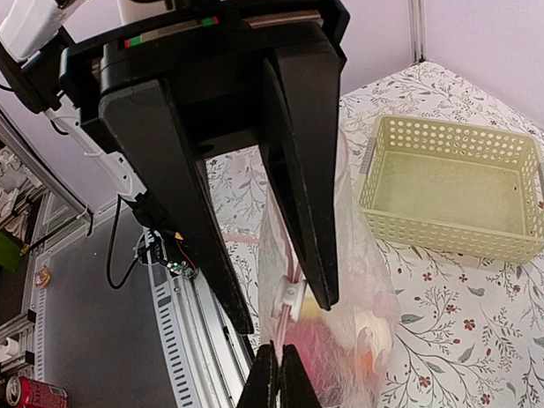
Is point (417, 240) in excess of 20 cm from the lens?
yes
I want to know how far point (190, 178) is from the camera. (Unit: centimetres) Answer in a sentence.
The range from the camera to point (190, 178) is 7.6 cm.
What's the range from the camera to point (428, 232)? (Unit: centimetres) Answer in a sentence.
The camera is separated from point (428, 232) by 36.5 cm.
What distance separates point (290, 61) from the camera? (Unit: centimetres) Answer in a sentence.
Relative to the camera, point (290, 61) sits at a depth of 7.8 cm.
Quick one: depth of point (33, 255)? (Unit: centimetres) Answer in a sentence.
Seen from the camera, point (33, 255) lies at a depth of 69.4 cm.
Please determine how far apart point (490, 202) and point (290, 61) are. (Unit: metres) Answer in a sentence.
The straight-line distance between point (490, 202) and point (290, 61) is 0.485 m.
